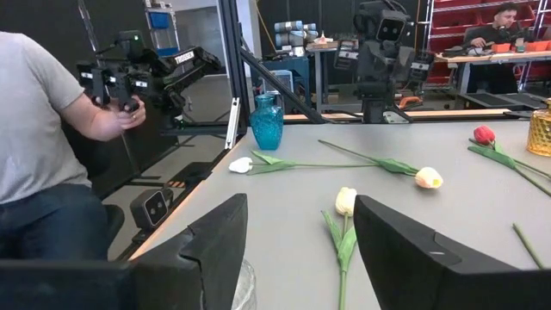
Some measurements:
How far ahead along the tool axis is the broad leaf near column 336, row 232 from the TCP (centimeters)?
That'd be 21.2 cm.
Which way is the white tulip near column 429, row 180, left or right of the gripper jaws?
Right for the white tulip near column 429, row 180.
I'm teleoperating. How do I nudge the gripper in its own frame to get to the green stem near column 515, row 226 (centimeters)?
In the end effector's own frame, reaching the green stem near column 515, row 226 takes a move of 29.4 cm right, 15.3 cm down and 20.2 cm forward.
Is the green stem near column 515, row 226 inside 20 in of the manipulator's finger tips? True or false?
True.
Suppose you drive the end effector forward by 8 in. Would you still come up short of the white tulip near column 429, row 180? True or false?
True.
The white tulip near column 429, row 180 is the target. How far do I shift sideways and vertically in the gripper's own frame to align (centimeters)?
To line the gripper up with the white tulip near column 429, row 180 in its own frame, it should move 22.8 cm right and 13.2 cm down.
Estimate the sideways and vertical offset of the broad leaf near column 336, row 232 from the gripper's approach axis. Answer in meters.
To line the gripper up with the broad leaf near column 336, row 232 in its own frame, it should move 0.067 m right and 0.167 m down.
